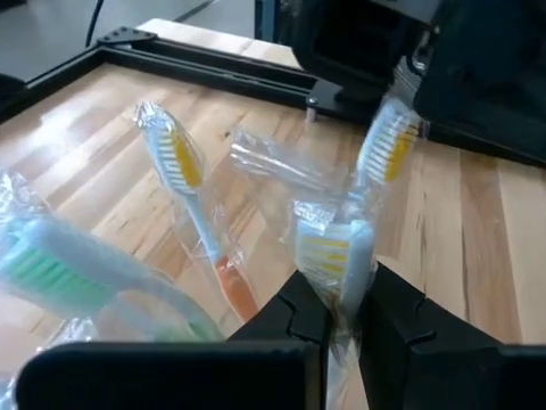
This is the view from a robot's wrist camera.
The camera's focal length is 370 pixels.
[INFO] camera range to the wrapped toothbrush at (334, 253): 3 inches
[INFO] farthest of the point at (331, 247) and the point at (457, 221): The point at (457, 221)
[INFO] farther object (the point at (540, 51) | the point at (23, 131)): The point at (23, 131)
